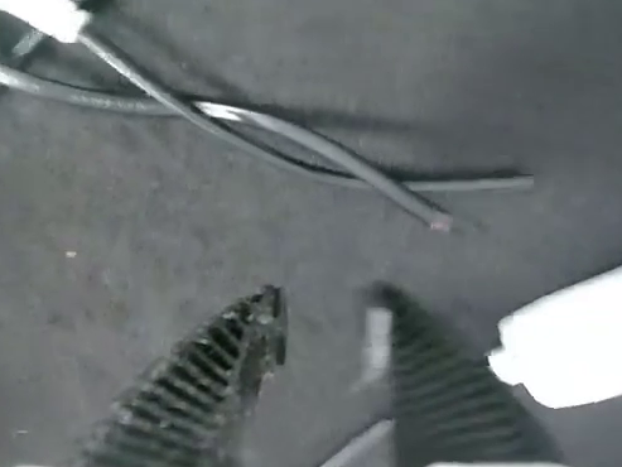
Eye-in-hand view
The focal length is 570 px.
I'd like the distance from the camera to the spot at pixel (x=102, y=449). (in centimetres) Round it.
approx. 9 centimetres
nearer the camera? the spot at pixel (x=363, y=153) or the spot at pixel (x=352, y=326)
the spot at pixel (x=363, y=153)
What's the depth of the spot at pixel (x=232, y=385) in this frame (centimetres)? Round it.
approx. 10 centimetres
